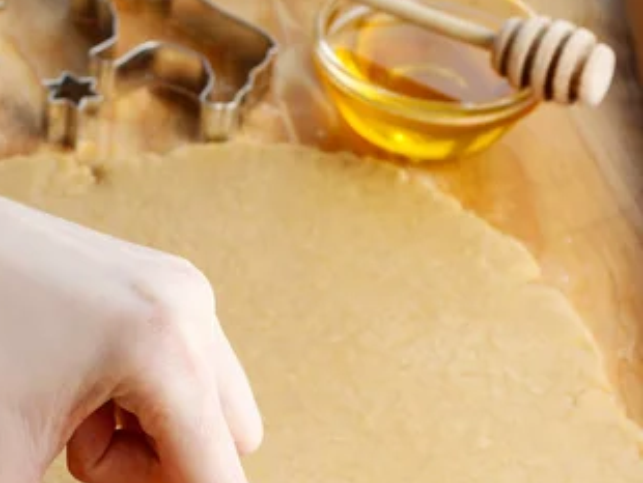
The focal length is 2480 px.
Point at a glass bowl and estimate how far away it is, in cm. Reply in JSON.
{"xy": [420, 71], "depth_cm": 73.8}
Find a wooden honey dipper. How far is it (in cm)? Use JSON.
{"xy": [511, 44], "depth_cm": 69.5}
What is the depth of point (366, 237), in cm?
68.7
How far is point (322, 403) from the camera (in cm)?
63.5
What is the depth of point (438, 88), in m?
0.733
